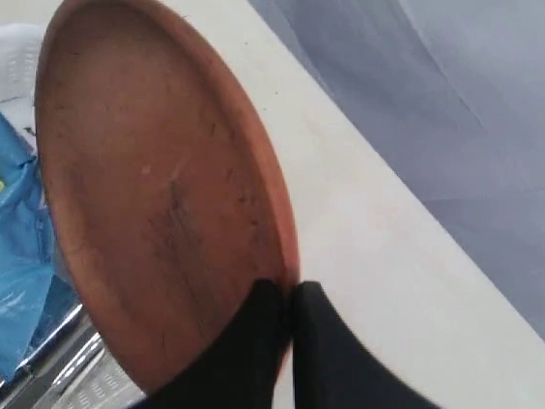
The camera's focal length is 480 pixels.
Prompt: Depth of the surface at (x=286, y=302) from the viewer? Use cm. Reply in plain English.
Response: It's roughly 11.1 centimeters from the lens.

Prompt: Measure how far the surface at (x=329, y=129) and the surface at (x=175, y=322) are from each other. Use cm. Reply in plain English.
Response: Approximately 31.7 centimeters.

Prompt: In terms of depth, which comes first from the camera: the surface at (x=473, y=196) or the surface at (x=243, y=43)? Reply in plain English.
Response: The surface at (x=243, y=43) is closer to the camera.

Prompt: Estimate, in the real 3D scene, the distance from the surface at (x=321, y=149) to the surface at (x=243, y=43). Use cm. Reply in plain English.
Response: That's roughly 11.9 centimeters.

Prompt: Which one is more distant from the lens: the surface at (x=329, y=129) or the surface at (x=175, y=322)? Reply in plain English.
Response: The farther one is the surface at (x=329, y=129).

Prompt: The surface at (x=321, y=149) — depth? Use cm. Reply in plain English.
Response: Roughly 45.1 centimeters.

